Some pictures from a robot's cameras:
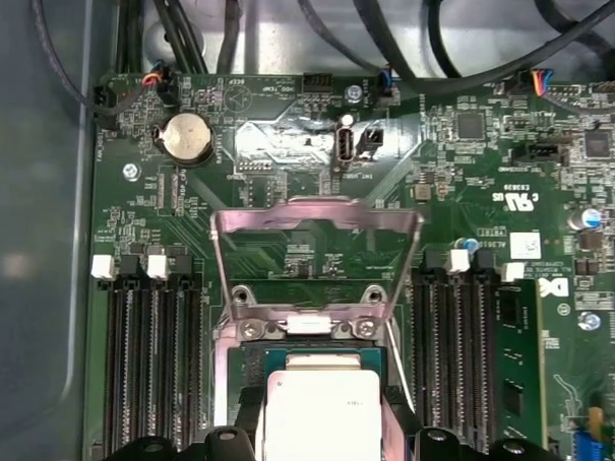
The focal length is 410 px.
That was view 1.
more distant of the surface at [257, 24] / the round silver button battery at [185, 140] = The surface at [257, 24].
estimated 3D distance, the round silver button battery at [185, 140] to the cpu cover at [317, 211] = 62 millimetres.
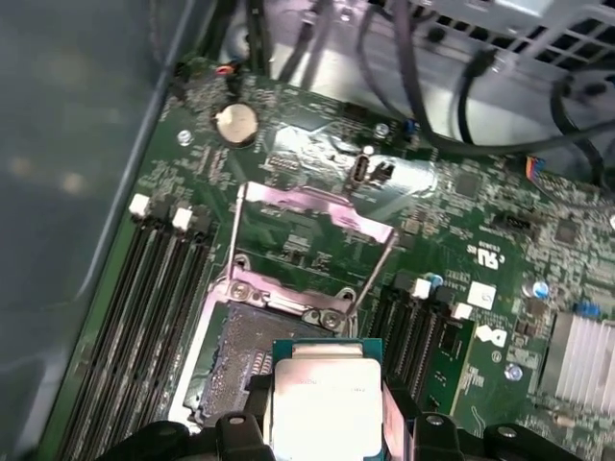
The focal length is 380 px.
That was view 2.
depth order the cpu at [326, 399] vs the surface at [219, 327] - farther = The surface at [219, 327].
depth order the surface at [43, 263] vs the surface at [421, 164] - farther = The surface at [421, 164].
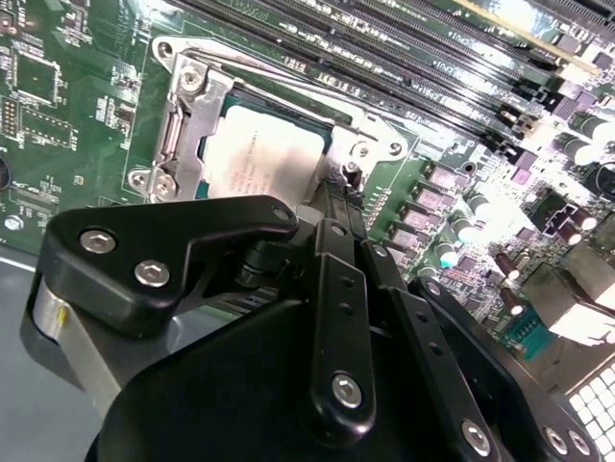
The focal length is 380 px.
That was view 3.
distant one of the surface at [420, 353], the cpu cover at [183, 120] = The cpu cover at [183, 120].
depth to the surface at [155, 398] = 55 millimetres.
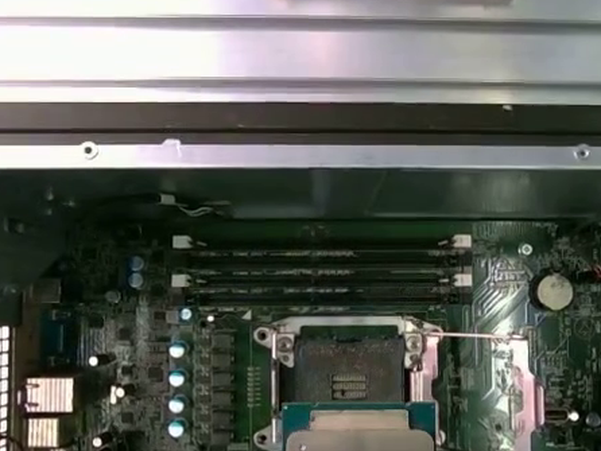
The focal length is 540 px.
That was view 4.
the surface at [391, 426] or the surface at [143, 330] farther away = The surface at [143, 330].
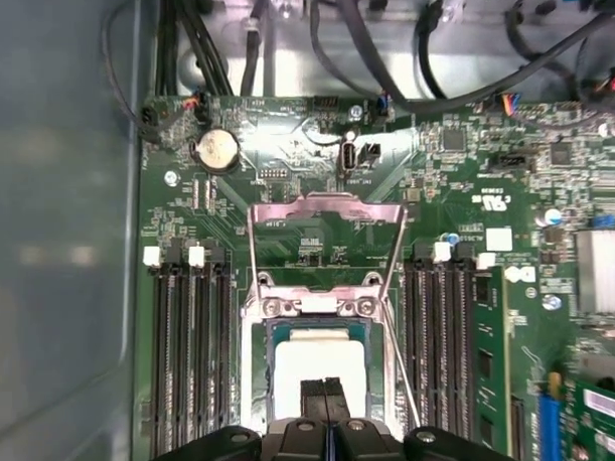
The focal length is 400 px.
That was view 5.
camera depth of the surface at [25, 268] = 117 millimetres.
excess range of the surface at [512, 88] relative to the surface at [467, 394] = 32 millimetres.
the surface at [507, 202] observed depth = 211 millimetres.
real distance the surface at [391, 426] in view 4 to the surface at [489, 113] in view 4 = 93 millimetres.
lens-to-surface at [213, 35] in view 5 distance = 228 millimetres.
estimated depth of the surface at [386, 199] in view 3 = 165 millimetres.
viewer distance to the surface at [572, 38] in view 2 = 192 millimetres.
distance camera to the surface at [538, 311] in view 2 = 192 millimetres.
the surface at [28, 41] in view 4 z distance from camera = 337 millimetres.
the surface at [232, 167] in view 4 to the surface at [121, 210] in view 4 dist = 139 millimetres.
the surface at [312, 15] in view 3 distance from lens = 128 millimetres.
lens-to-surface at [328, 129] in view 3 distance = 146 millimetres.
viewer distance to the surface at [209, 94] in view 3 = 140 millimetres.
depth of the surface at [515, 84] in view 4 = 328 millimetres.
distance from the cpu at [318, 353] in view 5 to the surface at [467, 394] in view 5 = 78 millimetres.
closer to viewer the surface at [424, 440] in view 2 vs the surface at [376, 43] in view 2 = The surface at [424, 440] in view 2.
